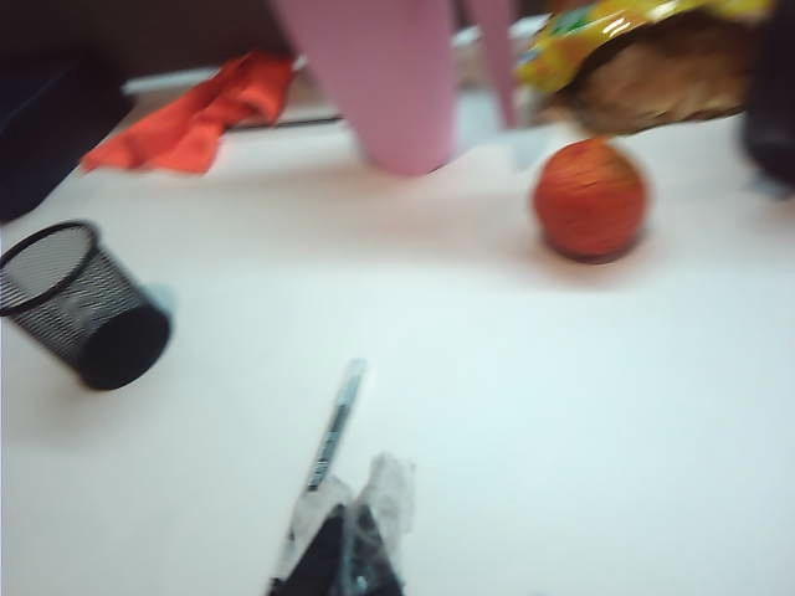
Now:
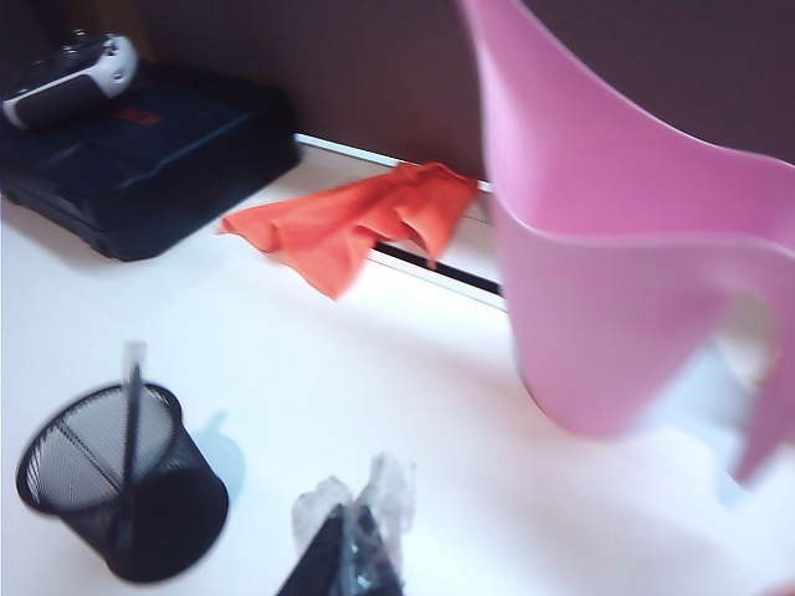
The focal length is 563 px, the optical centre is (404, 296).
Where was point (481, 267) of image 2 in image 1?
[315, 114]
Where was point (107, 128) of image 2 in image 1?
out of view
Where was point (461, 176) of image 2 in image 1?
[277, 58]
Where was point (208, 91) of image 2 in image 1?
[28, 65]
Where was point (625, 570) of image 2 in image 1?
[461, 226]
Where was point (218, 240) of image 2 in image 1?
[86, 178]
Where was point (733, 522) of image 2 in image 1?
[524, 175]
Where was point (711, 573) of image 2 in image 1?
[515, 204]
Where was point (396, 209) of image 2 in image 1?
[230, 94]
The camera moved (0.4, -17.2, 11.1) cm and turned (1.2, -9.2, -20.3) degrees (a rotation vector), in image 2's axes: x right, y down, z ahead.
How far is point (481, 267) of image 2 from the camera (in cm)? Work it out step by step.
In image 1: (315, 114)
Lens distortion: small
Without the rotation = (315, 114) rotated by (-1.2, 9.2, 20.3) degrees = (470, 124)
Disparity in y = 124 - 267 = -143 px
Pixels from centre = 124 - 296 = -172 px
Depth = (focal length * move down - pixels from centre * move ahead) / disparity = (563 * (-17.2) - (-172) * 11.1) / (-143) = (-9683.6 - (-1909.2)) / (-143) = -7774.4 / (-143) = 54.4 cm
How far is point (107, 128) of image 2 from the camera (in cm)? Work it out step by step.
In image 1: out of view, so can't triangulate
Depth by eye ≈ 67.2 cm
